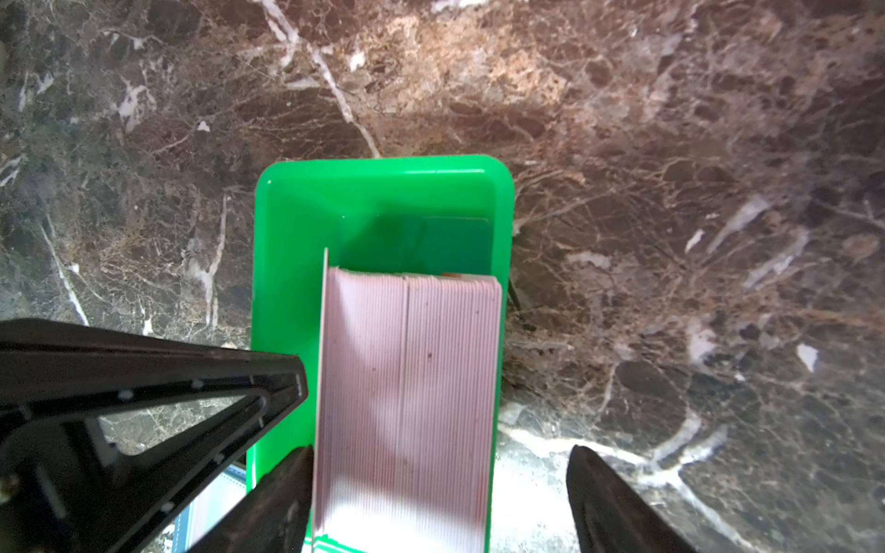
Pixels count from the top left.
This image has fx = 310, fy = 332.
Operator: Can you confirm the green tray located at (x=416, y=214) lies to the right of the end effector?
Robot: no
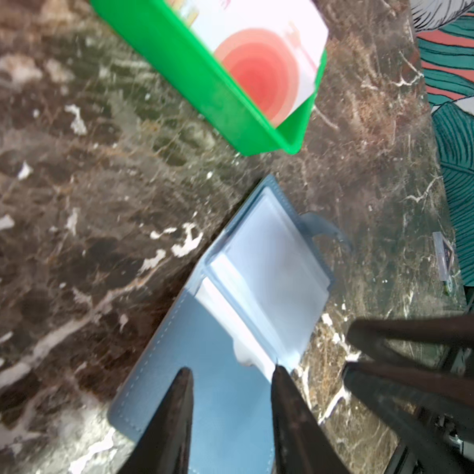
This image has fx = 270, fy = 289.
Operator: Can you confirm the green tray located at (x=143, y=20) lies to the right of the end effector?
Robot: no
